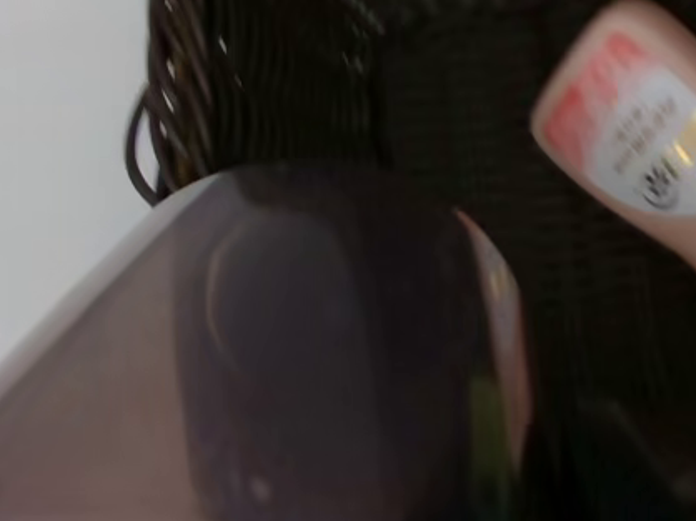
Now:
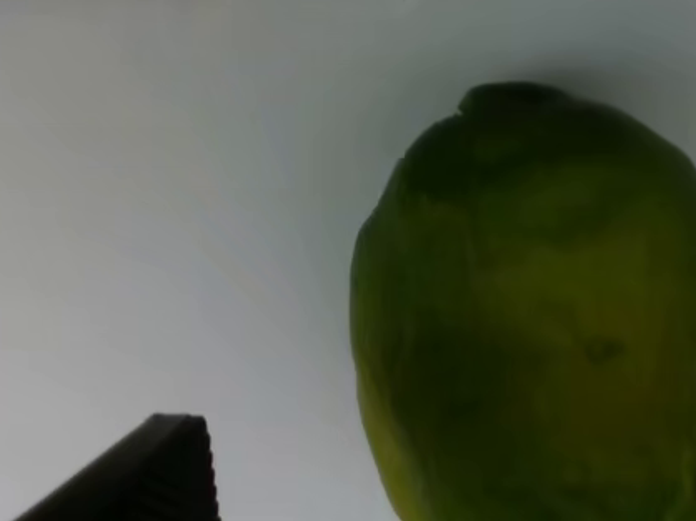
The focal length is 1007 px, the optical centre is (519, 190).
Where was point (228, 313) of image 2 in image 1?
out of view
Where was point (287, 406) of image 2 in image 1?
out of view
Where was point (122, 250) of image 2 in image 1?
out of view
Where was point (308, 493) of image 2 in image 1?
out of view
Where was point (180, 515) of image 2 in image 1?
on the gripper
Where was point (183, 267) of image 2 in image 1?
out of view
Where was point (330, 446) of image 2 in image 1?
out of view
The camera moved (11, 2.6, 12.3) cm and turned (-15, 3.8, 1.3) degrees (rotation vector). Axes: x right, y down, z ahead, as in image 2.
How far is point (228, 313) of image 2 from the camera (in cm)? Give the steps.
In image 1: out of view, so can't triangulate
Depth by eye ~ 17.7 cm
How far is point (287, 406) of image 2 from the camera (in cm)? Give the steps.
In image 1: out of view, so can't triangulate
Depth by eye ~ 17.7 cm
